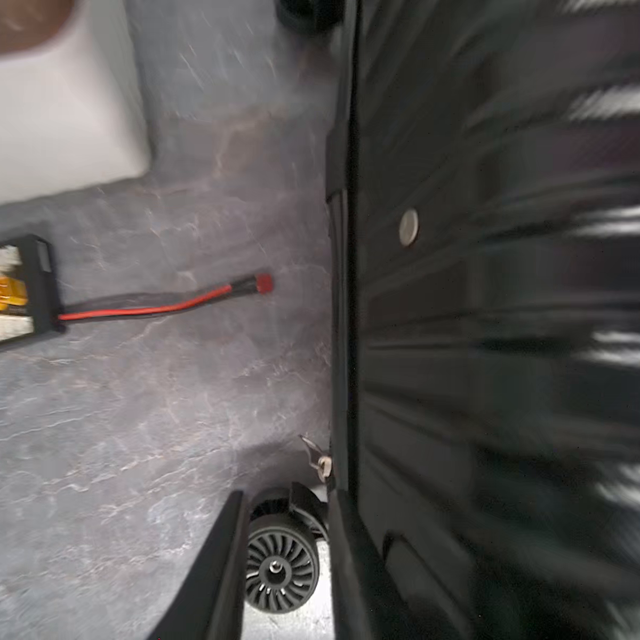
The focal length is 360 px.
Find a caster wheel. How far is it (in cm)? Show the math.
Pixel: (281, 576)
Edges: (279, 613), (286, 515)
Size in the image = √((286 − 279)² + (613 − 515)²) = 98 px
True size ≈ 5.4 cm
Distance from the camera = focal length × true size / size in the image = 360 × 5.4 / 98 = 19.8 cm
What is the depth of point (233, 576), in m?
0.08
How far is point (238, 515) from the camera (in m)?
0.09
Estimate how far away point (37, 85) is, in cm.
15.4
